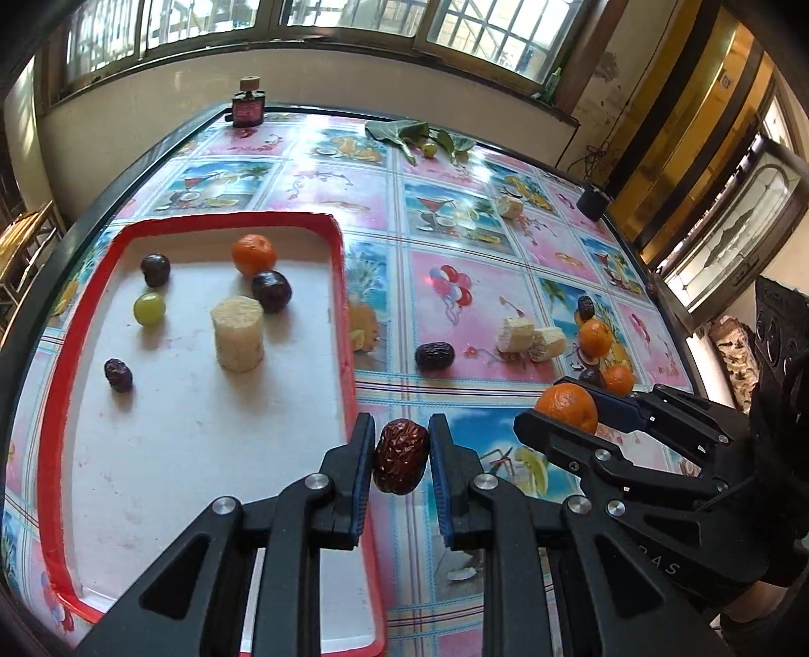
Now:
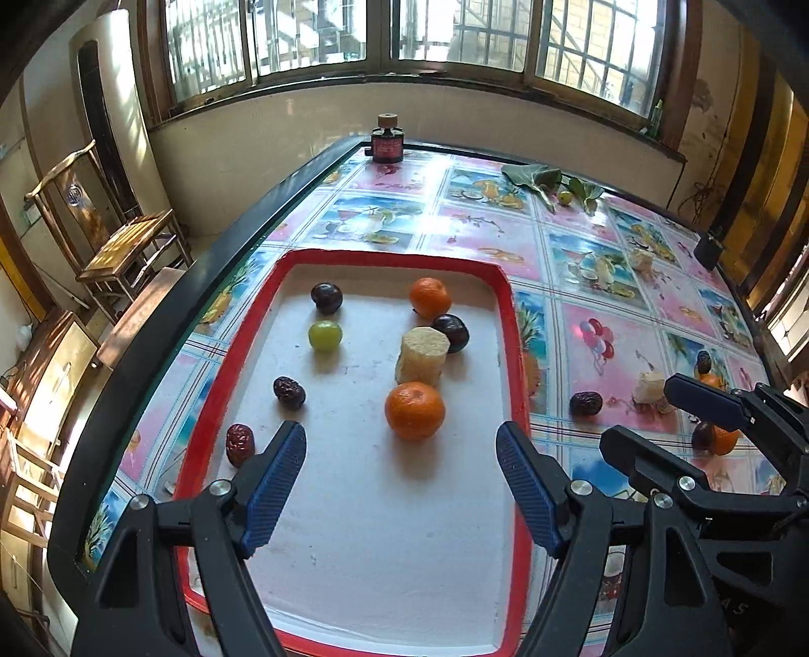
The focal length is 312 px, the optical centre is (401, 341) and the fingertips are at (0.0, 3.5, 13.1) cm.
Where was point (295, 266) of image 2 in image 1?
[132, 240]
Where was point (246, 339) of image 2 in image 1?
[82, 325]
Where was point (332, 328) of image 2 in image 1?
[154, 300]
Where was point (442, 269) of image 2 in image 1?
[272, 224]
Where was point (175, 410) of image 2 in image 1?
[35, 412]
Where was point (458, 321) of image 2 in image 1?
[281, 277]
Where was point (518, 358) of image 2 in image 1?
[342, 310]
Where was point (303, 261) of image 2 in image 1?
[139, 234]
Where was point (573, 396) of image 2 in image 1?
[418, 348]
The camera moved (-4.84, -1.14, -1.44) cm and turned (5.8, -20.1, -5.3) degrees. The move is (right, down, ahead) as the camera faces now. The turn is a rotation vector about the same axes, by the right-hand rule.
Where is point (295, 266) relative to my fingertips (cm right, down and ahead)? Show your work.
Match in image 1: (132, 240)
Lens distortion: too large to triangulate
Depth by eye ≈ 27.7 cm
Right of the camera ≈ -10.0 cm
Down from the camera ≈ -7.2 cm
From the fingertips = (right, down, depth) − fingertips = (-10.0, -7.2, 27.7) − (0.0, 3.5, 13.1) = (-10.0, -10.7, 14.6) cm
Between the fingers? no
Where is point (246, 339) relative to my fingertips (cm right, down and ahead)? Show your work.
Match in image 1: (82, 325)
Lens distortion: too large to triangulate
Depth by eye ≈ 21.9 cm
Right of the camera ≈ -11.8 cm
Down from the camera ≈ -0.2 cm
From the fingertips = (right, down, depth) − fingertips = (-11.8, -0.2, 21.9) − (0.0, 3.5, 13.1) = (-11.8, -3.7, 8.8) cm
Between the fingers? no
